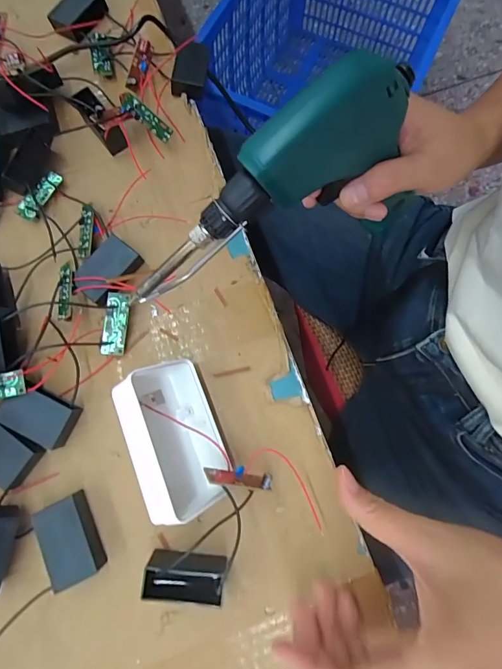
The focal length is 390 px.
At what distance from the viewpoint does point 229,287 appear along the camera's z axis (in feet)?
0.996

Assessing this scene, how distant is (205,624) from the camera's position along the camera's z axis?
0.895 feet

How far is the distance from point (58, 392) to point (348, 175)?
251 mm

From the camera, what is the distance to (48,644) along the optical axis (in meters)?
0.271

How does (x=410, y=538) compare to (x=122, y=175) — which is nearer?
(x=410, y=538)

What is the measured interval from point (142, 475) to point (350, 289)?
33.1cm

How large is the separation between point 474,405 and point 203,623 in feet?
0.844

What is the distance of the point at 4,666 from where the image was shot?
10.46 inches

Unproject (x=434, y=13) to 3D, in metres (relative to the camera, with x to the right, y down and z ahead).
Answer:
(0.488, -0.857, 0.959)

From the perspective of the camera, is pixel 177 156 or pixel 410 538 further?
pixel 177 156

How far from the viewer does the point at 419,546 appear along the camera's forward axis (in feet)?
0.760

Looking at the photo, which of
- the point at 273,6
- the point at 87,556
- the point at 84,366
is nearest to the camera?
the point at 87,556

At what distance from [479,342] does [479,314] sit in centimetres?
2.1

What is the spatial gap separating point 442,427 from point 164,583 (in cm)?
26.6

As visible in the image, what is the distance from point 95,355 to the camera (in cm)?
29.5

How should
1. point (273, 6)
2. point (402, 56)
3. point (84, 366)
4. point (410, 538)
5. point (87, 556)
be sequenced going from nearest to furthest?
point (410, 538) → point (87, 556) → point (84, 366) → point (273, 6) → point (402, 56)

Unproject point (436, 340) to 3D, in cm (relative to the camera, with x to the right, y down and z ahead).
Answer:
(16.5, 0.3, 35.7)

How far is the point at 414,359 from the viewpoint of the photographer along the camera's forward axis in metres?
0.371

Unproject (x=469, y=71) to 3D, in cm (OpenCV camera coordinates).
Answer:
(69.8, -84.5, 117.5)

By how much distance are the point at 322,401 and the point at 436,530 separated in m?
0.378

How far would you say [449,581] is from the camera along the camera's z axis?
0.217 m

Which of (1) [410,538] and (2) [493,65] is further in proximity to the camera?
(2) [493,65]

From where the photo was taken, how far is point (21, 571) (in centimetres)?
27.7
